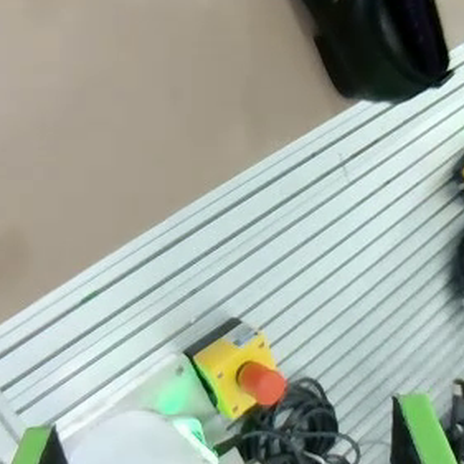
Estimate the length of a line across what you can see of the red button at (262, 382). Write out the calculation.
True span ≈ 5.1 cm
Opposite edges: (244, 364), (279, 399)
Apparent span = √((279 − 244)² + (399 − 364)²) = 49 px
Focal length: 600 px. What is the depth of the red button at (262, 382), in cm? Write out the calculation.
Depth = focal length × true span / apparent span = 600 × 5.1 / 49 = 62.4 cm
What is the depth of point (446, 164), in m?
0.834
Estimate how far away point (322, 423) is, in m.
0.765
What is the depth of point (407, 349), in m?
0.869
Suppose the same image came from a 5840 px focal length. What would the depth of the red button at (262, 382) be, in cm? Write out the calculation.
Depth = focal length × true span / apparent span = 5840 × 5.1 / 49 = 607.8 cm
